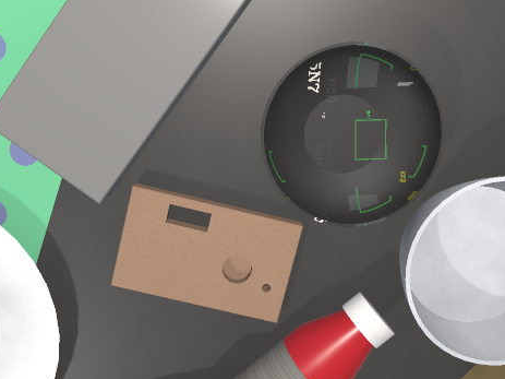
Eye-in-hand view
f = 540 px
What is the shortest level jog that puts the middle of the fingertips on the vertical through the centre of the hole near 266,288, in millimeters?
44 mm

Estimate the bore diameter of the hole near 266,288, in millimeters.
5 mm

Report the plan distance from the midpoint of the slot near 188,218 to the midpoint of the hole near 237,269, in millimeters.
41 mm

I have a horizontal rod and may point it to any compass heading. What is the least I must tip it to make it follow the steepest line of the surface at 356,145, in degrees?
0°

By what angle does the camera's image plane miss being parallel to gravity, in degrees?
81°

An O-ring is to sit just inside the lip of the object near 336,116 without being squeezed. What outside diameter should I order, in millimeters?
96 mm

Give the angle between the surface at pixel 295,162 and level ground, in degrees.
25°

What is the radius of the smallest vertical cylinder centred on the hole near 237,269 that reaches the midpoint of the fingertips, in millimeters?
33 mm

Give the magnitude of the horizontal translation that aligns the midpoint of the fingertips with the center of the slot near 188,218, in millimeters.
36 mm

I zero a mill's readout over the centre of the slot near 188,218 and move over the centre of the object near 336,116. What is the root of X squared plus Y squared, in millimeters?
101 mm

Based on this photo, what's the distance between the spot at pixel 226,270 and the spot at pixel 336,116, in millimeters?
111 mm

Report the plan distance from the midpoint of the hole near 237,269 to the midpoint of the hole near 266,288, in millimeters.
21 mm

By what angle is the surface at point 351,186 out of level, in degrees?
23°

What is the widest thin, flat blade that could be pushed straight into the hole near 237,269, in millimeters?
17 mm

